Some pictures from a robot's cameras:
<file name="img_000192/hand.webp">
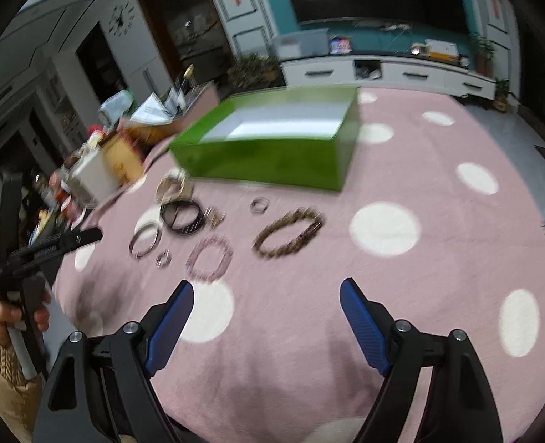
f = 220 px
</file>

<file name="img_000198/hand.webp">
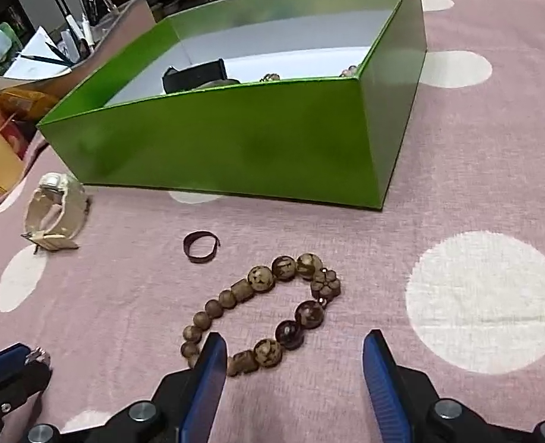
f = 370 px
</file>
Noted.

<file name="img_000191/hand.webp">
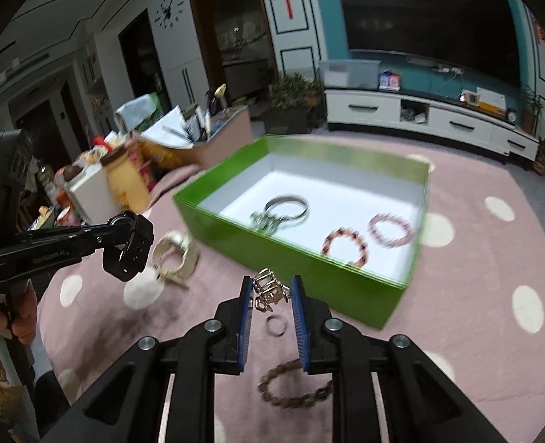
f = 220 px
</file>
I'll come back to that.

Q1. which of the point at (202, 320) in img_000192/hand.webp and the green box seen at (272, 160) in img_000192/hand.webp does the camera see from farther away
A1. the green box seen at (272, 160) in img_000192/hand.webp

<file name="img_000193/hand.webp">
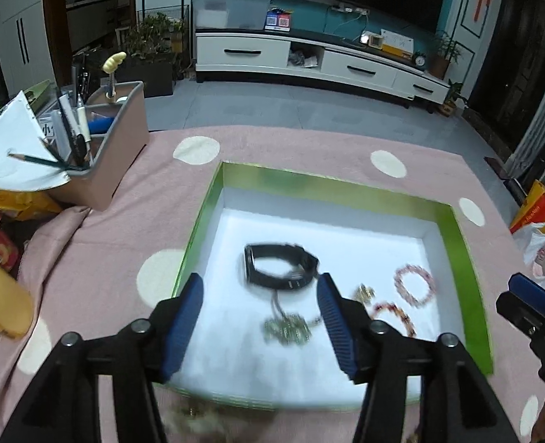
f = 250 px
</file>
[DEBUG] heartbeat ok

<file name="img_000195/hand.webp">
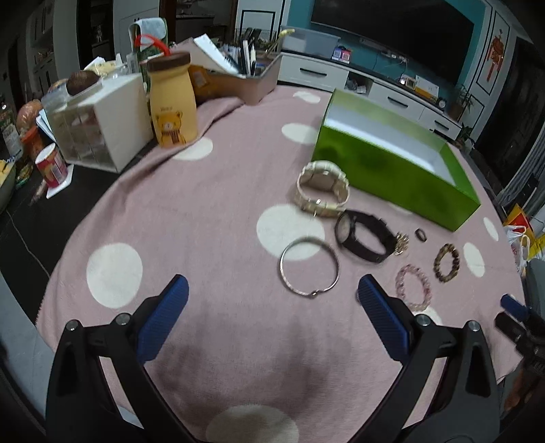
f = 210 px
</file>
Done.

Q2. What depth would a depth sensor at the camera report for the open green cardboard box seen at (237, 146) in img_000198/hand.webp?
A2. 18.5 cm

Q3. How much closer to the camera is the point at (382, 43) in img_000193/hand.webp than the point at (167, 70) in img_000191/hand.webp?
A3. 78.5 cm

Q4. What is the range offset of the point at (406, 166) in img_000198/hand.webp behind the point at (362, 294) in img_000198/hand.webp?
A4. 4.2 cm

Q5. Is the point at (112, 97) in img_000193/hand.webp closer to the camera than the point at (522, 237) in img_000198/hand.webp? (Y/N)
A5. N

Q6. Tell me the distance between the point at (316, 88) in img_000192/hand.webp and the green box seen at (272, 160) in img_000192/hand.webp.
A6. 20.5 cm

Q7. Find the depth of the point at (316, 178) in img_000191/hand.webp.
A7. 37.3 cm

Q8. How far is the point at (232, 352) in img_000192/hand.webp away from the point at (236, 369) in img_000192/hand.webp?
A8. 1.6 cm

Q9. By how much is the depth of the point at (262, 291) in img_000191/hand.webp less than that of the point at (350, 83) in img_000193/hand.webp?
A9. 147.0 cm

